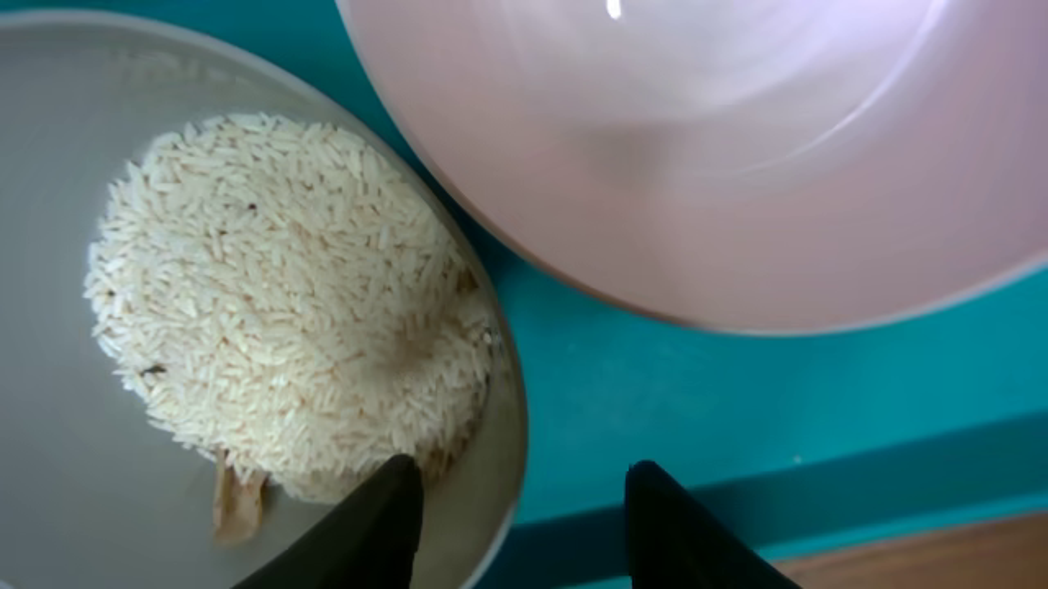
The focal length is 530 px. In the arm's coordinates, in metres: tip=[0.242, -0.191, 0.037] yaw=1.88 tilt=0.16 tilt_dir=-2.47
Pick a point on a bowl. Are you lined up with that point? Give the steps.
Bowl: at (100, 499)
Going straight down, the gripper lands at: (534, 366)
Offset right in the picture ≈ -0.100 m
Offset up in the picture ≈ -0.025 m
Picture right, in the arm's axes = (cos(yaw), sin(yaw)) = (cos(1.88), sin(1.88)) = (-0.304, 0.953)
Picture up, in the arm's axes = (-sin(yaw), cos(yaw)) = (-0.953, -0.304)
Move = offset right × picture right + offset up × picture up = -0.100 × (-0.304, 0.953) + (-0.025) × (-0.953, -0.304) = (0.054, -0.088) m
Target = tip + move = (0.242, -0.191) + (0.054, -0.088) = (0.296, -0.279) m
Length of the move = √(0.054² + (-0.088)²) = 0.103 m
Lined up (within 0.02 m)? 0.103 ≥ 0.02, so no
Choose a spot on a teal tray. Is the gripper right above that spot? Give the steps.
Teal tray: at (849, 439)
Going straight down, the gripper lands at: (534, 366)
Offset right in the picture ≈ 0.086 m
Offset up in the picture ≈ -0.019 m
Picture right, in the arm's axes = (cos(yaw), sin(yaw)) = (cos(1.88), sin(1.88)) = (-0.304, 0.953)
Picture up, in the arm's axes = (-sin(yaw), cos(yaw)) = (-0.953, -0.304)
Move = offset right × picture right + offset up × picture up = 0.086 × (-0.304, 0.953) + (-0.019) × (-0.953, -0.304) = (-0.008, 0.088) m
Target = tip + move = (0.242, -0.191) + (-0.008, 0.088) = (0.234, -0.103) m
Length of the move = √((-0.008)² + 0.088²) = 0.088 m
Lined up (within 0.02 m)? 0.088 ≥ 0.02, so no
